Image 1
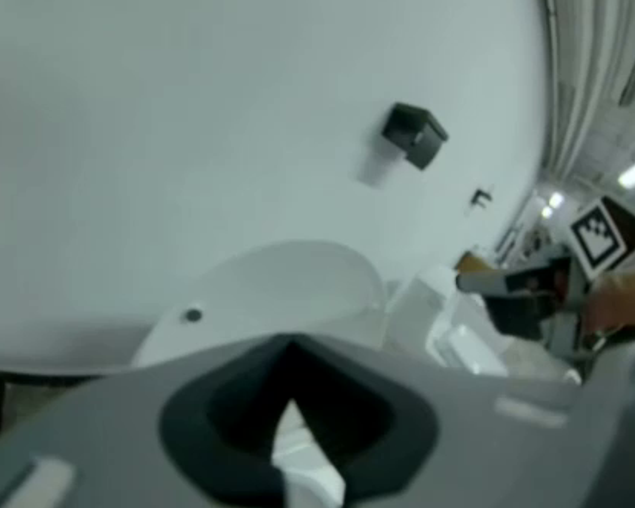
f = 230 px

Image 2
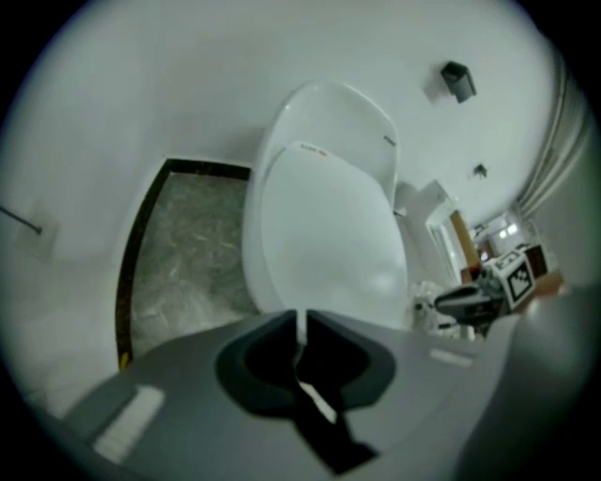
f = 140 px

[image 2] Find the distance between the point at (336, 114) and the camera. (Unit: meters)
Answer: 0.265 m
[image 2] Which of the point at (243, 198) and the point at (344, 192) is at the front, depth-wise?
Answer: The point at (344, 192)
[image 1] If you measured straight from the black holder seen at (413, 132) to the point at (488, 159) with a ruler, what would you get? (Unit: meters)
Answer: 1.058 m
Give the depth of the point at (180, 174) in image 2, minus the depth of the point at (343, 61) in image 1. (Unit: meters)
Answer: 0.182 m
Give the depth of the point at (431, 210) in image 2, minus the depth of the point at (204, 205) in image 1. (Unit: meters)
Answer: 0.287 m
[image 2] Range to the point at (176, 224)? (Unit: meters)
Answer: 0.474 m
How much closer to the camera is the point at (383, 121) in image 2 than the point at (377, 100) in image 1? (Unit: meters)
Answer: 0.206 m
